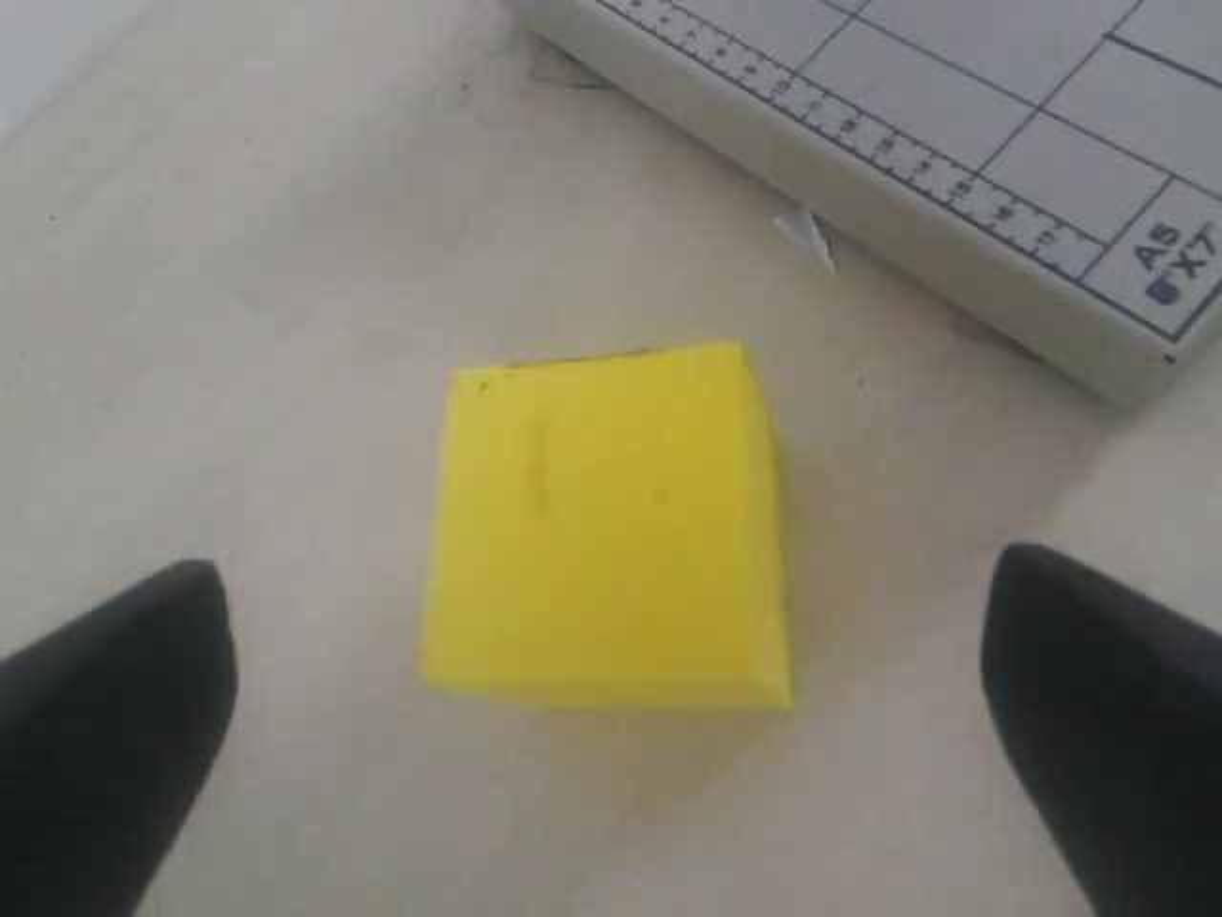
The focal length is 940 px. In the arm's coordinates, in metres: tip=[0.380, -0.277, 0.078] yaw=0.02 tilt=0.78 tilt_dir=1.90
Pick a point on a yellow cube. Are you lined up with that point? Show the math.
Yellow cube: pixel (602, 526)
Spot straight below the gripper: (688, 696)
Offset right in the image: about -0.013 m
Offset up in the image: about 0.028 m
Image right, in the arm's axes = (cos(yaw), sin(yaw)) = (cos(0.02), sin(0.02)) = (1.000, 0.020)
Image up, in the arm's axes = (-sin(yaw), cos(yaw)) = (-0.020, 1.000)
Move = offset right * image right + offset up * image up = -0.013 * (1.000, 0.020) + 0.028 * (-0.020, 1.000) = (-0.014, 0.028) m
Target = tip + move = (0.380, -0.277) + (-0.014, 0.028) = (0.366, -0.249) m
Distance to move = sqrt((-0.014)^2 + 0.028^2) = 0.031 m
Lined up (within 0.02 m)? 0.031 >= 0.02, so no
